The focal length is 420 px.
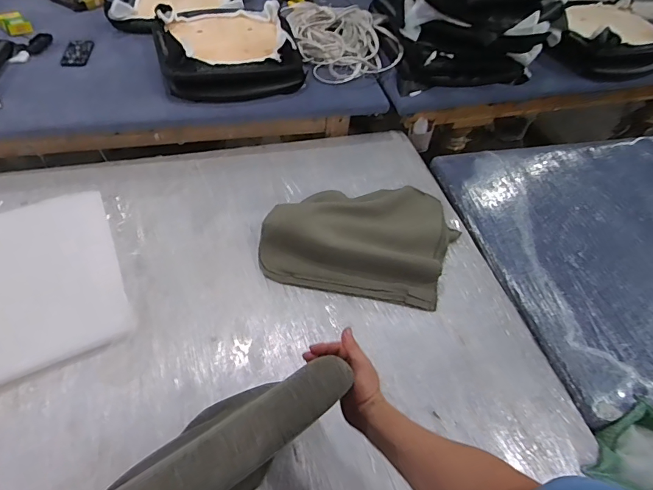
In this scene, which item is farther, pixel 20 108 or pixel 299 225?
pixel 20 108

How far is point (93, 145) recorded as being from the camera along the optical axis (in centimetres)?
131.4

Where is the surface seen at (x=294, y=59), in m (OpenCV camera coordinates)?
(-0.103, -0.593, 1.346)

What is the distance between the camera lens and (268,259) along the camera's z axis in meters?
1.094

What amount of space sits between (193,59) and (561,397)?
4.341ft

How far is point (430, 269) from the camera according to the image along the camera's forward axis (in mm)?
1076

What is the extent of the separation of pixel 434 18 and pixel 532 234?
0.780m

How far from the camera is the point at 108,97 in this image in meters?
1.339

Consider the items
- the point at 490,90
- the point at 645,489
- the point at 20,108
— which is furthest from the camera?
the point at 490,90

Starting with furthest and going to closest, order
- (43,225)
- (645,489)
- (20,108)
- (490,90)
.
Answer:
(490,90), (20,108), (43,225), (645,489)

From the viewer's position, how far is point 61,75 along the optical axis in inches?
53.92

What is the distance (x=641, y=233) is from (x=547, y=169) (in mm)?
341

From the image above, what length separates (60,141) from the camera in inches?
50.27

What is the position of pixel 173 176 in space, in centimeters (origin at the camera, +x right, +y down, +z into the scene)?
(-47.8, -21.4, 131.6)

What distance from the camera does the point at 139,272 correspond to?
3.469 feet

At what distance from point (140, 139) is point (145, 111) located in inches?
3.67

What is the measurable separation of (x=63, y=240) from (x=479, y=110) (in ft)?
4.696

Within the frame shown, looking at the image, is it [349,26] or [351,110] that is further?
[349,26]

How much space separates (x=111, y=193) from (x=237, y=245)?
40.8cm

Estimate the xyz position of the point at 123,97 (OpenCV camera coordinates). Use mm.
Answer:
(-647, -470, 1344)

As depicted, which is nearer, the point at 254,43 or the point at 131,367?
the point at 131,367

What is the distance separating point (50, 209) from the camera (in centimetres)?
114.9

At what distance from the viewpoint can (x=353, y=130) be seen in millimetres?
2556
